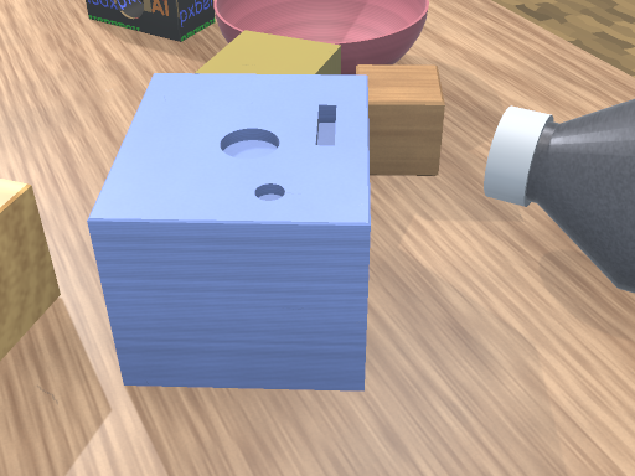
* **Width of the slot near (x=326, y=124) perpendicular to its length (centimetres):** 0.5 centimetres
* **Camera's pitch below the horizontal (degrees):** 37 degrees
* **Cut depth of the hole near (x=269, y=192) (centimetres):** 0.3 centimetres
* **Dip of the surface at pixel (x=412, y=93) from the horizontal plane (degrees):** 0 degrees
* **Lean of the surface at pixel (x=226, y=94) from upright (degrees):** 90 degrees
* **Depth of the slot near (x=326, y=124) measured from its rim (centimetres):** 0.6 centimetres
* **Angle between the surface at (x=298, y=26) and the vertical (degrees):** 48 degrees
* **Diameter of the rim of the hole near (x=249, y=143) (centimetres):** 1.6 centimetres
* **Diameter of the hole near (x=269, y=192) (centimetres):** 0.8 centimetres
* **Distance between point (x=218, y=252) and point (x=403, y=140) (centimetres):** 12.4 centimetres
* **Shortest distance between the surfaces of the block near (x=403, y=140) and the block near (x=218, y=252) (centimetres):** 3.0 centimetres
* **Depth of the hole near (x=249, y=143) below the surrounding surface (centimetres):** 0.4 centimetres
